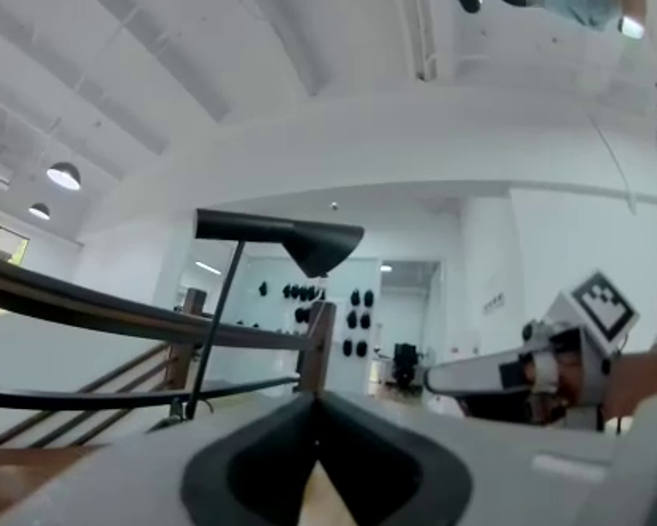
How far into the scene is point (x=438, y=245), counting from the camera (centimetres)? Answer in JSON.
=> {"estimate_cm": 355}
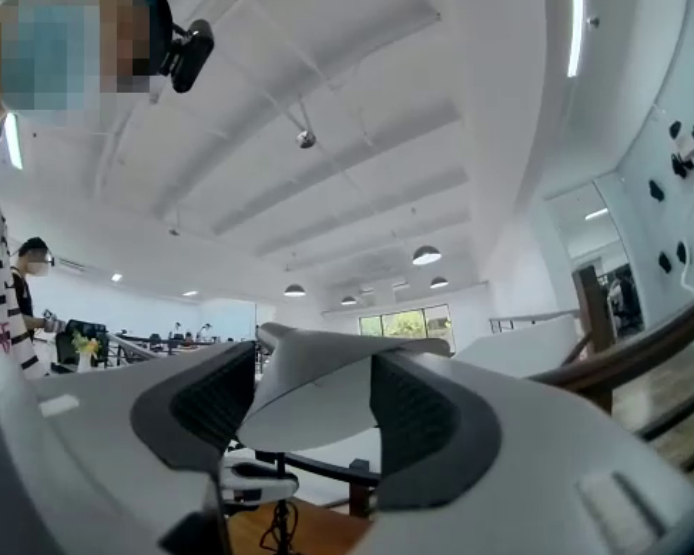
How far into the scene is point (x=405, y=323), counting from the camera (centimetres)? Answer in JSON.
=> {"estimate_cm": 692}
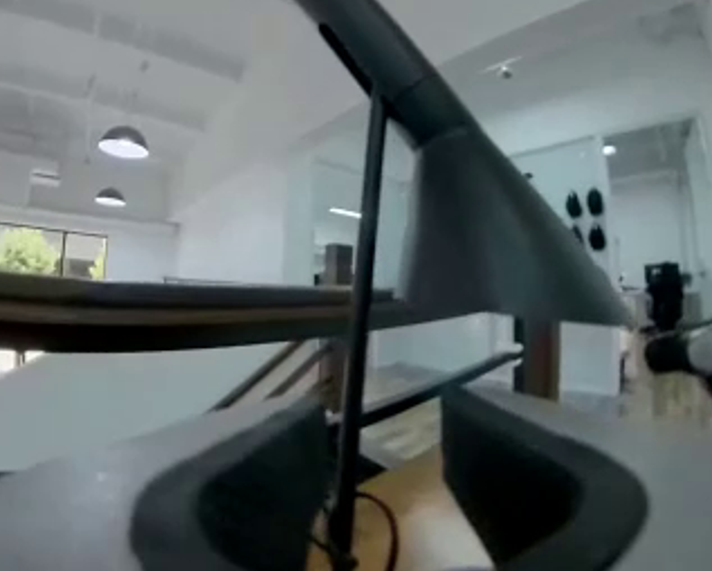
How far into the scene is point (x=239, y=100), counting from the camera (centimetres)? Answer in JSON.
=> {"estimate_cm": 385}
